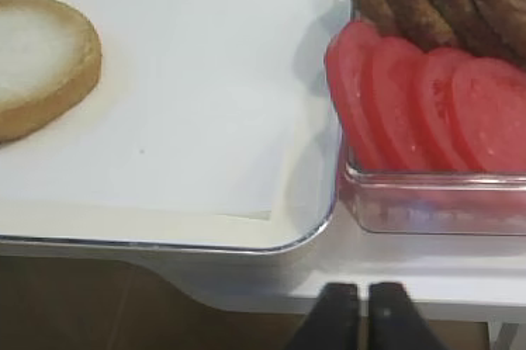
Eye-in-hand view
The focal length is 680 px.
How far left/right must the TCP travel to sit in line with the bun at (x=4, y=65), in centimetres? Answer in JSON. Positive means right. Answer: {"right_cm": -17.9}
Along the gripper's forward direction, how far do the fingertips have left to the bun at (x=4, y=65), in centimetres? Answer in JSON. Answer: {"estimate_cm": 24.4}
